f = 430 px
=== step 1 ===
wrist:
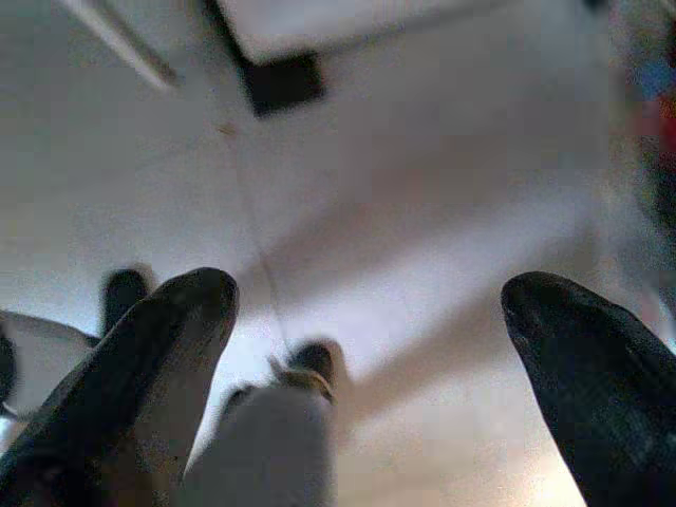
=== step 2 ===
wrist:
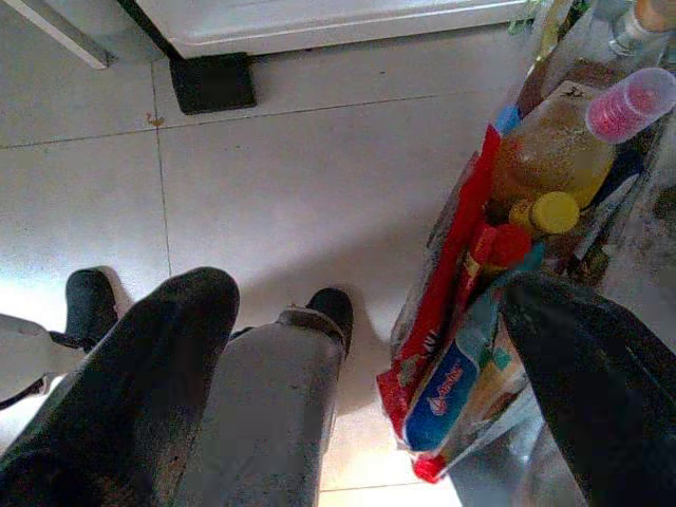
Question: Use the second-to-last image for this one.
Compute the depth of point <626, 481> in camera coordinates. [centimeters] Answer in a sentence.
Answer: I'd say 6.3 centimetres.

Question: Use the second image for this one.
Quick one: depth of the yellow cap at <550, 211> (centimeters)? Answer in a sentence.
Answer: Its depth is about 23.2 centimetres.

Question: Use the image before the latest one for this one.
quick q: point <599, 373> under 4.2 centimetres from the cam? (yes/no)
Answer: no

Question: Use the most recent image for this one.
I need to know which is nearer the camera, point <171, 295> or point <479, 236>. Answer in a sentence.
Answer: The nearer one is point <171, 295>.

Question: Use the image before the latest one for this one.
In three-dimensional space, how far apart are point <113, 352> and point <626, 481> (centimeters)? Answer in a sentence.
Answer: It comes to 7.9 centimetres.

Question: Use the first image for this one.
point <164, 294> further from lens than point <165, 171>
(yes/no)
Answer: no

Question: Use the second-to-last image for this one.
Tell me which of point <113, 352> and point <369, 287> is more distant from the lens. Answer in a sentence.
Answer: That's point <369, 287>.

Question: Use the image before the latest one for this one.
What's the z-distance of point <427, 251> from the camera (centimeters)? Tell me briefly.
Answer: Somewhere near 63.6 centimetres.

